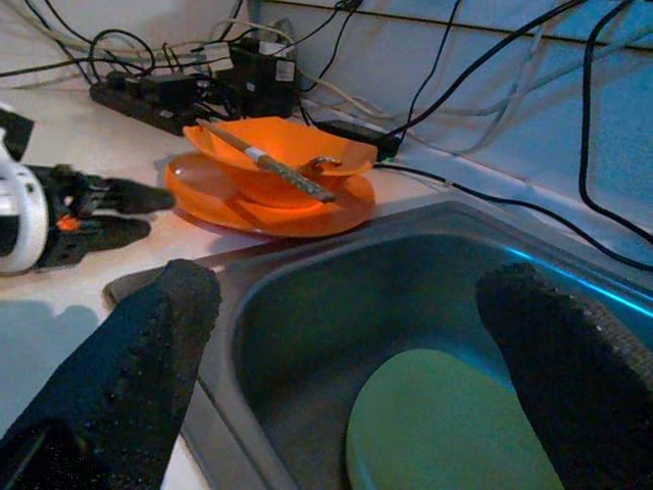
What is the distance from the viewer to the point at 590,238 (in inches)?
17.33

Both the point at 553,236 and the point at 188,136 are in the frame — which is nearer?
the point at 188,136

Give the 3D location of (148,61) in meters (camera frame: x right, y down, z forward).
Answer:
(-0.331, -0.327, 0.754)

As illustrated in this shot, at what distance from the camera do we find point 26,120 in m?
0.254

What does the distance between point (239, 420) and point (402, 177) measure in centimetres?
42.6

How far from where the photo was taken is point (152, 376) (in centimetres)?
6.8

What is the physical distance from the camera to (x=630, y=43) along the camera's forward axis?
381 millimetres

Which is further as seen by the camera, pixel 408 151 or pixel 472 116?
pixel 408 151

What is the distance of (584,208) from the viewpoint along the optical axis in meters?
0.451

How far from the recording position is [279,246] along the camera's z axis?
0.355 metres

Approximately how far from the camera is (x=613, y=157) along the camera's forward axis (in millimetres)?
420

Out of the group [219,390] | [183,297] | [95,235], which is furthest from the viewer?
[95,235]

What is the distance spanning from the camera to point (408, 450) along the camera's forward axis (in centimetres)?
36.5

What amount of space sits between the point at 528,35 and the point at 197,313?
496 millimetres

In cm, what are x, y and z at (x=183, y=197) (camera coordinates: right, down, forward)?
(-14.0, -3.9, 39.6)

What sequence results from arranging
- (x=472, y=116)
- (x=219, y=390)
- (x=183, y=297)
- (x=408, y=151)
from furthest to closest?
(x=408, y=151), (x=472, y=116), (x=219, y=390), (x=183, y=297)

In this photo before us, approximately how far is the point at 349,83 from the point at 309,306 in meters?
0.463

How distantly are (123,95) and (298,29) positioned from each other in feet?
1.116

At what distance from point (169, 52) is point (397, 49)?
0.444m

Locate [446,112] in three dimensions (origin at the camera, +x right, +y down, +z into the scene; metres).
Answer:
(0.163, -0.171, 0.555)

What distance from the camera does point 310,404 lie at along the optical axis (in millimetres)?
389

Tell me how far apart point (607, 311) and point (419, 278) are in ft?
1.225

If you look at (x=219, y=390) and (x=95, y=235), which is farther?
(x=95, y=235)
